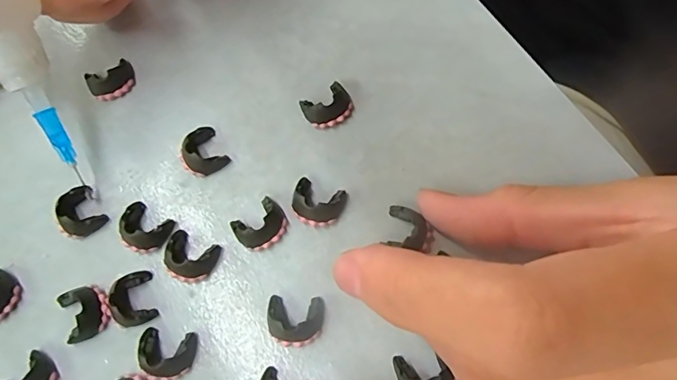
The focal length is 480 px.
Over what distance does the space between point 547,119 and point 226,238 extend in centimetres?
10.9

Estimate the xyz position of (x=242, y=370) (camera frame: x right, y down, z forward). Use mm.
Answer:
(-27, 52, 137)

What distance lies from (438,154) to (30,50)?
0.125 metres

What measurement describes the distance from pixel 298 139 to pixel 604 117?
0.690 feet

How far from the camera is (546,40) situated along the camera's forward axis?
307 mm

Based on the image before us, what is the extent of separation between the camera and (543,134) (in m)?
0.153

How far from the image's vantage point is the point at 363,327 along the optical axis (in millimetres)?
137

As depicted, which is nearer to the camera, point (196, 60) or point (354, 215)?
point (354, 215)

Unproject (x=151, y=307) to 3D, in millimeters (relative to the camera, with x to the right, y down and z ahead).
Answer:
(-57, 36, 145)

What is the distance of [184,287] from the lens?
0.480 ft

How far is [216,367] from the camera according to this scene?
13.8 centimetres

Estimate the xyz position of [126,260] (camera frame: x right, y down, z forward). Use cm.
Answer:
(-6.7, 2.2, 15.1)

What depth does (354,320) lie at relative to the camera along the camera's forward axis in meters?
0.138

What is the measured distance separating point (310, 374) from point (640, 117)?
23.8 cm

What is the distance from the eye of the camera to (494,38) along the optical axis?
16.4 cm

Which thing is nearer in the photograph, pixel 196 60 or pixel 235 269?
pixel 235 269

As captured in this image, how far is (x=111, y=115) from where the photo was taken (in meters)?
0.168

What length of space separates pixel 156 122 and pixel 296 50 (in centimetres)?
5.5

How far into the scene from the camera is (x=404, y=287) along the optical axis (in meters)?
0.082

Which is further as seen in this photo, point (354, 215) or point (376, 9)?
point (376, 9)

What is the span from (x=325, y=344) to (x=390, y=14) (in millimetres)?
115
